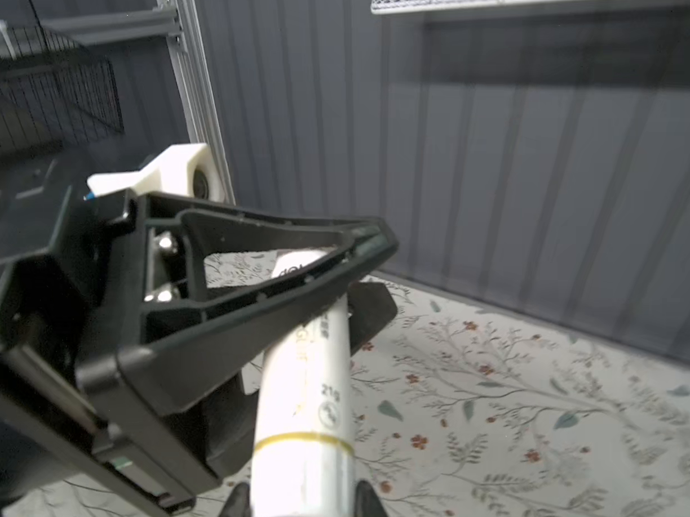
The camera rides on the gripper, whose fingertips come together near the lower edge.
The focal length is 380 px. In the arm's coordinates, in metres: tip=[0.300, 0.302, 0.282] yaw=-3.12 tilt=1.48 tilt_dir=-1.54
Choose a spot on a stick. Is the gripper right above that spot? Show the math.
Stick: pixel (304, 400)
Going straight down, the gripper lands at: (299, 501)
Offset right in the image ≈ 0.002 m
Offset up in the image ≈ 0.009 m
Image right, in the arm's axes = (cos(yaw), sin(yaw)) = (cos(-3.12), sin(-3.12)) = (-1.000, -0.022)
Image up, in the arm's axes = (-sin(yaw), cos(yaw)) = (0.022, -1.000)
Move = offset right · image right + offset up · image up = 0.002 · (-1.000, -0.022) + 0.009 · (0.022, -1.000) = (-0.002, -0.009) m
Goal = tip + move = (0.300, 0.302) + (-0.002, -0.009) = (0.298, 0.293) m
Distance to move = √((-0.002)² + (-0.009)²) = 0.009 m
Lined up (within 0.02 m)? 0.009 < 0.02, so yes
